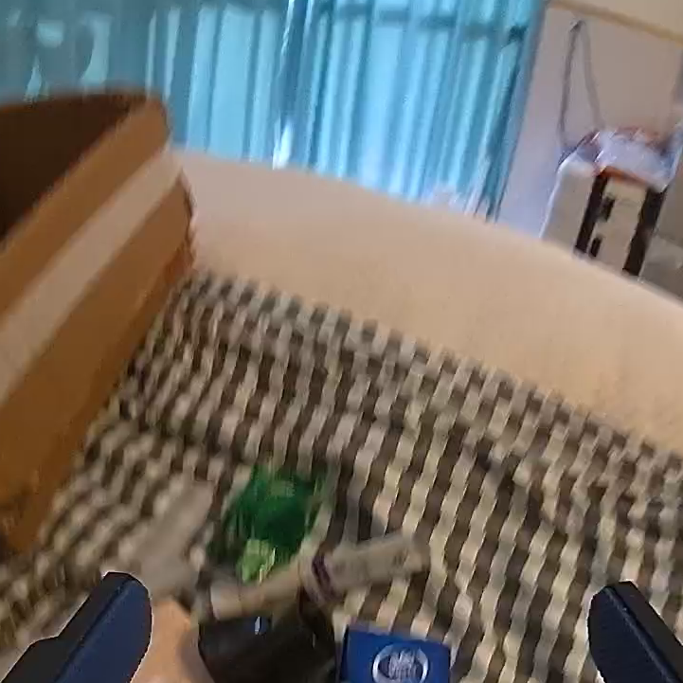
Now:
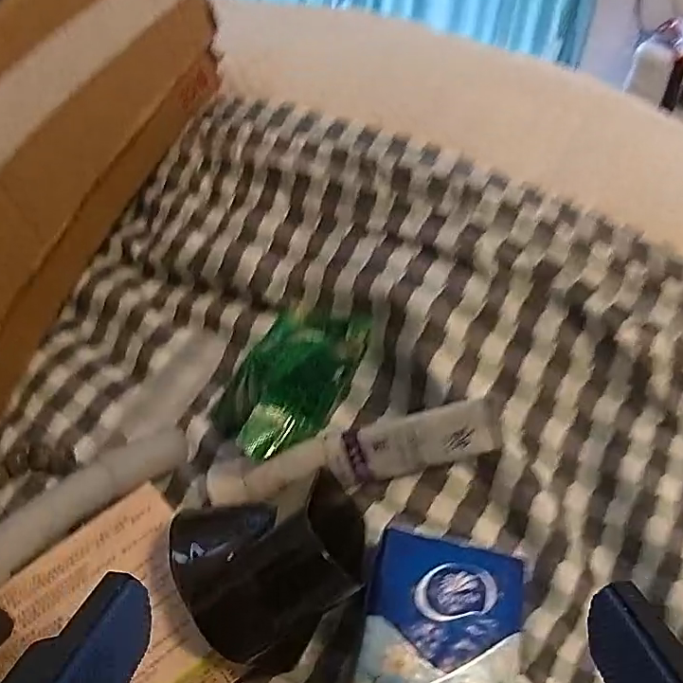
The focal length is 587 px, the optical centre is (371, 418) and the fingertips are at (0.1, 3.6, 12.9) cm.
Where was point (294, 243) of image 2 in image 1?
[263, 411]
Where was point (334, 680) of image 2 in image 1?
out of view
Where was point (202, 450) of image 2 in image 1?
[202, 574]
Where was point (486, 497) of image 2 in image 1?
[419, 602]
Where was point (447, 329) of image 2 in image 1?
[384, 479]
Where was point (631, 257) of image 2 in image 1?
[526, 410]
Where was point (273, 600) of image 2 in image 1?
[269, 680]
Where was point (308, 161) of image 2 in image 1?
[271, 341]
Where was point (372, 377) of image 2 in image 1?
[329, 517]
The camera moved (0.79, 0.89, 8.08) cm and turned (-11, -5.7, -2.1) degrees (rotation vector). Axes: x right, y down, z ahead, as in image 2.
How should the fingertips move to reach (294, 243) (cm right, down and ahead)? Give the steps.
In image 1: (263, 411)
Lens distortion: too large to triangulate
Estimated depth ≈ 27.2 cm
Right of the camera ≈ -3.7 cm
Down from the camera ≈ -8.4 cm
Offset = (right, down, depth) − fingertips = (-3.7, -8.4, 27.2) − (0.1, 3.6, 12.9) = (-3.8, -12.0, 14.3) cm
Is that point where the fingertips would close? no
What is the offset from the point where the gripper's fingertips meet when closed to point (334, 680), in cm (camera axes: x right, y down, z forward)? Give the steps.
In image 1: out of view, so can't triangulate
Estimated depth ≈ 17.0 cm
Right of the camera ≈ -1.2 cm
Down from the camera ≈ 8.2 cm
Offset = (right, down, depth) − fingertips = (-1.2, 8.2, 17.0) − (0.1, 3.6, 12.9) = (-1.3, 4.6, 4.1) cm
Is that point where the fingertips would close? no
